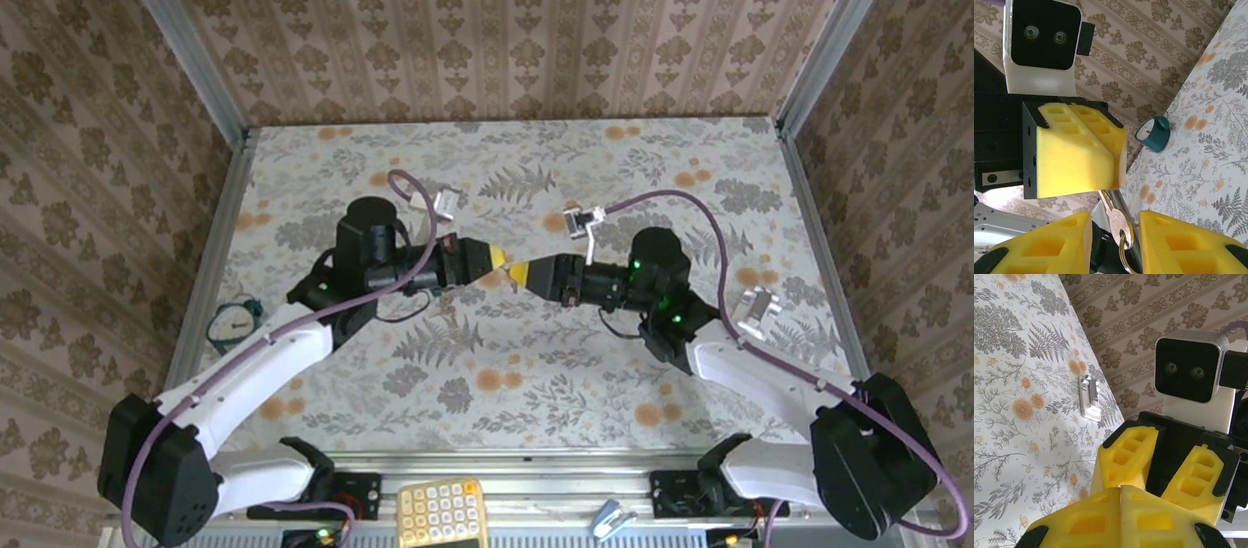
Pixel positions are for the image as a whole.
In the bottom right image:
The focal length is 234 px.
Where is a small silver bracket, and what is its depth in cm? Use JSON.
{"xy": [1089, 396], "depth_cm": 57.0}
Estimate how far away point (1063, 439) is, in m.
0.462
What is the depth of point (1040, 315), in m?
0.531
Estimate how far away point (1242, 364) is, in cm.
13.9
